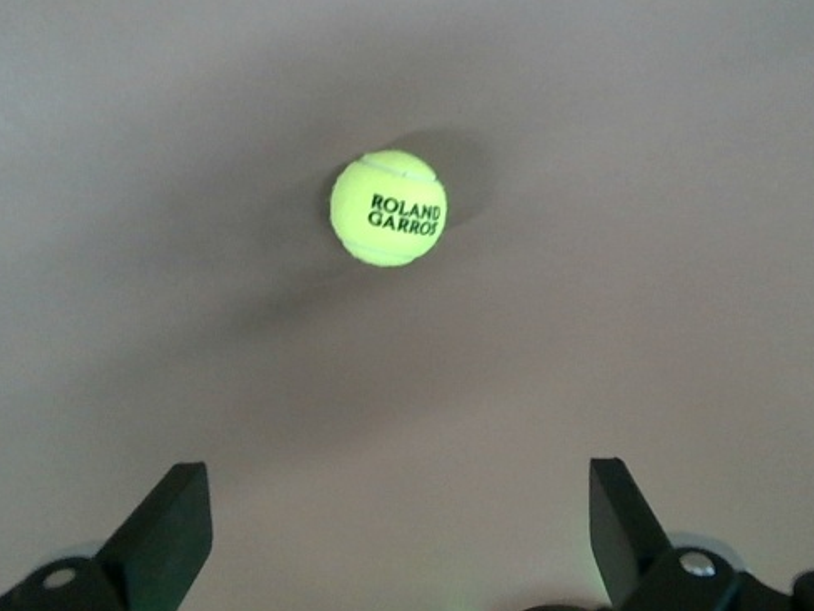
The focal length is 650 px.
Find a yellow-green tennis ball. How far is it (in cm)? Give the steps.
Position in the image: (389, 199)
Endpoints: (331, 208), (446, 208)
Span in the image = 446 - 331 = 115 px
True span ~ 6.7 cm
Distance from the camera = focal length * true span / span in the image = 650 * 6.7 / 115 = 37.9 cm
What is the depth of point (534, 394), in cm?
48.8
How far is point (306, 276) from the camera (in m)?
0.436
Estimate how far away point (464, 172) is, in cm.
41.4
